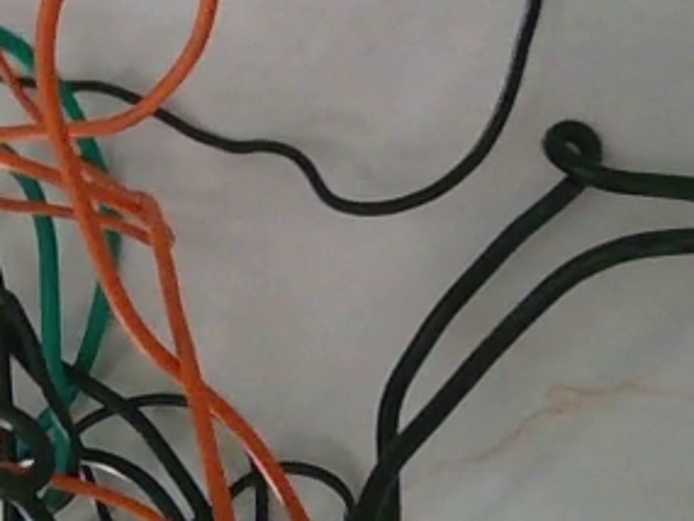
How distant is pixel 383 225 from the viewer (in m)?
0.136

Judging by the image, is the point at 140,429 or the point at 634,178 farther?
the point at 140,429

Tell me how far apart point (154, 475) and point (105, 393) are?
0.017 m

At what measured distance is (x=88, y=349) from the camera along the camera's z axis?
15.2 centimetres

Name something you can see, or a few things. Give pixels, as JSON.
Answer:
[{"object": "orange wire", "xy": [210, 478]}]

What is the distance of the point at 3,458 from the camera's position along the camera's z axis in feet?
0.496

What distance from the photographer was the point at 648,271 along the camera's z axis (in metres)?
0.127

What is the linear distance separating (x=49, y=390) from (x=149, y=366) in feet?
0.054

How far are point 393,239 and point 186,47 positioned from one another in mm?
39

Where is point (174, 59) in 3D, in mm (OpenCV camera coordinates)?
(-26, -30, 141)

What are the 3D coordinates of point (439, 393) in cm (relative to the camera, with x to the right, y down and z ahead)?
(1.2, 1.8, 13.6)

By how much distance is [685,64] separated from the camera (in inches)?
4.75

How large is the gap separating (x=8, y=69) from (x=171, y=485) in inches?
2.87

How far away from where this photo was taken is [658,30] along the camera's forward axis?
0.121m

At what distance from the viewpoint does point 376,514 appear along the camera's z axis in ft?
0.451

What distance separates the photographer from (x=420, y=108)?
13.1cm

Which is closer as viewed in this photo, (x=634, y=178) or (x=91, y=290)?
(x=634, y=178)
